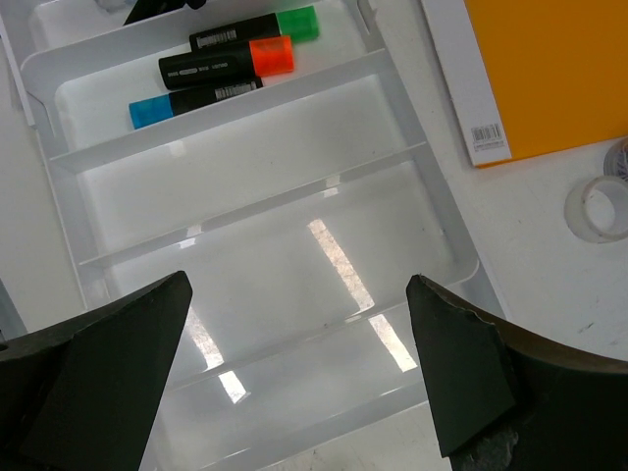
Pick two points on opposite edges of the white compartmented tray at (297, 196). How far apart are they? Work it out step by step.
True size ≈ 26.6 cm
Edges: (71, 256), (420, 126)
Size in the image = sqrt((420 - 71)^2 + (256 - 126)^2) = 372 px
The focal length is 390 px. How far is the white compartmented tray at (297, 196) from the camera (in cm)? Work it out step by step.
Depth = focal length * true size / size in the image = 390 * 26.6 / 372 = 27.9 cm
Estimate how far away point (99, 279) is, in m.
0.280
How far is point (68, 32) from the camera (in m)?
0.322
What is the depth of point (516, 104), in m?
0.315
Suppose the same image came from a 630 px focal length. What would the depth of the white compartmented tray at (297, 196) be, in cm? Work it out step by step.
Depth = focal length * true size / size in the image = 630 * 26.6 / 372 = 45.0 cm
